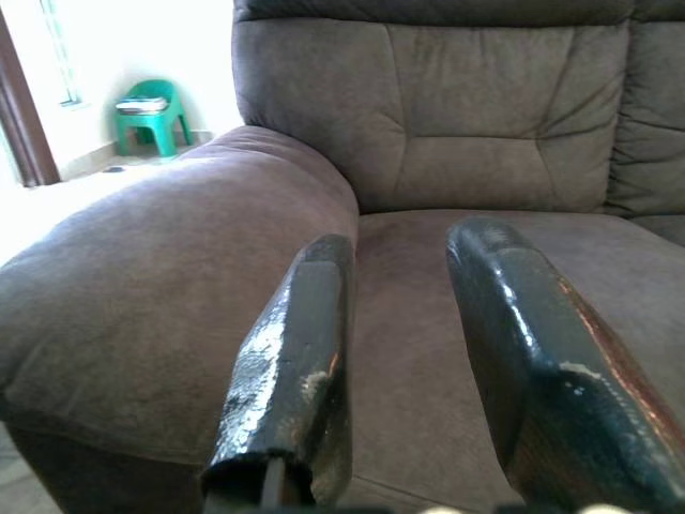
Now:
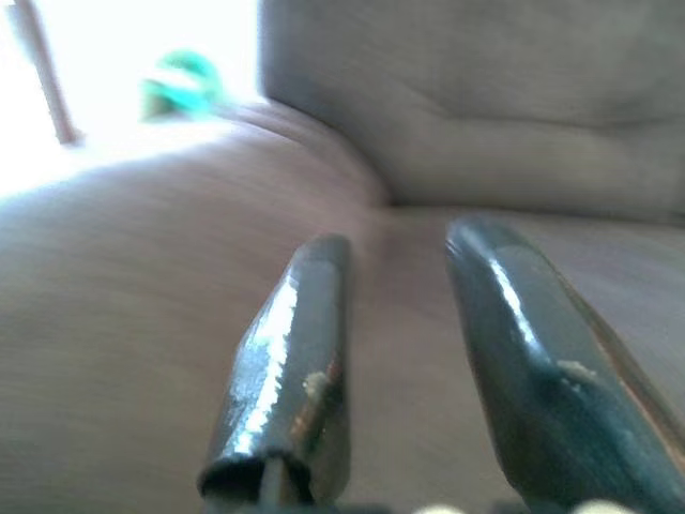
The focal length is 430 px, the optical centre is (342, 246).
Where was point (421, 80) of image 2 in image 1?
[389, 109]
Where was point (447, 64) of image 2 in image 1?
[410, 95]
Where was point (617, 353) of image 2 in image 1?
on the gripper
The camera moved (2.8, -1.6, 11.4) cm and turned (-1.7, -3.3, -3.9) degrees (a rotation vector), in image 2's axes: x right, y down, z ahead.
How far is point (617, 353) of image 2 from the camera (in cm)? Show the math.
In image 1: it moves with the camera, so can't triangulate
Depth by eye ≈ 6.1 cm
